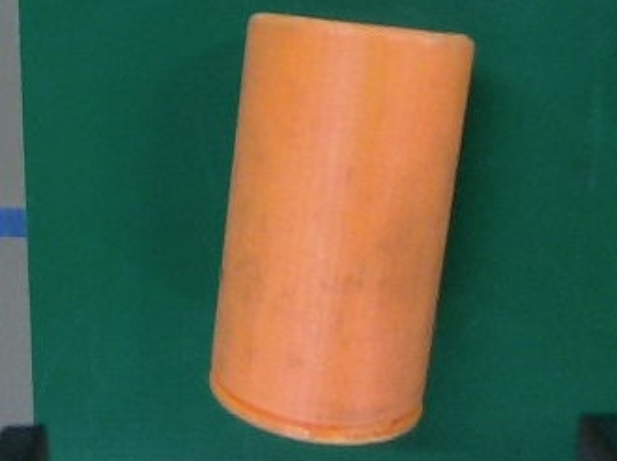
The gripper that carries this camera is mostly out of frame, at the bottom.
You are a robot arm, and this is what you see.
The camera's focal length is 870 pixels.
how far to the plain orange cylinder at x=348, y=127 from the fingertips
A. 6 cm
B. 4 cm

A

